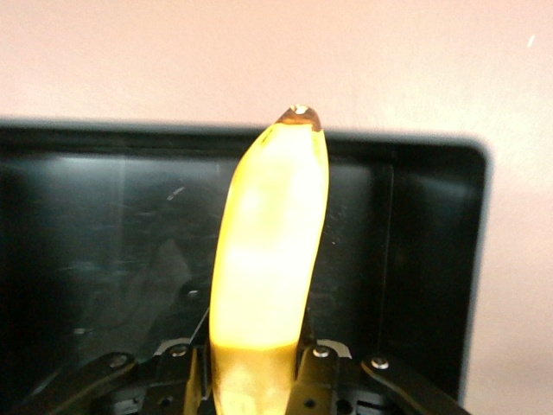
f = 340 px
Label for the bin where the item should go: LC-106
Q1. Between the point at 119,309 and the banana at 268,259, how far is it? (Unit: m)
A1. Looks like 0.203 meters.

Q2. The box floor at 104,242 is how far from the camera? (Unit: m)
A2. That's 0.252 meters.

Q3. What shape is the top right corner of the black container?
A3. The corner is rounded.

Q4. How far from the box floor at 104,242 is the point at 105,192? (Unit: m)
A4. Approximately 0.038 meters.

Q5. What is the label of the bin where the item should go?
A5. The item should go in the bin labelled LC-106.

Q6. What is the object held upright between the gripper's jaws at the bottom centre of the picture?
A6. It is a banana.

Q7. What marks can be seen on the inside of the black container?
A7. It has small pale specks and scuffs on it.

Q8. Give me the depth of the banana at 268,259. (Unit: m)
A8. Maybe 0.109 meters.

